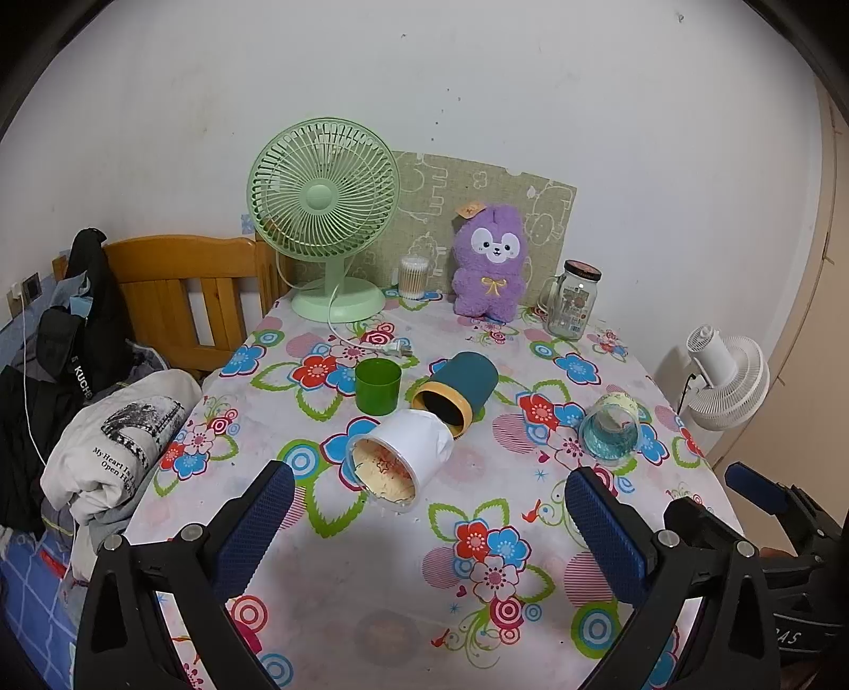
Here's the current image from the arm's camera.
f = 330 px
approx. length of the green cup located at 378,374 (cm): 6.7
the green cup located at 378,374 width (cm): 4.8
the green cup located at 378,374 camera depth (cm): 38.0
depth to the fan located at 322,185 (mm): 361
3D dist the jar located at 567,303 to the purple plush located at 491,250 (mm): 169
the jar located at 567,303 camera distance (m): 0.551
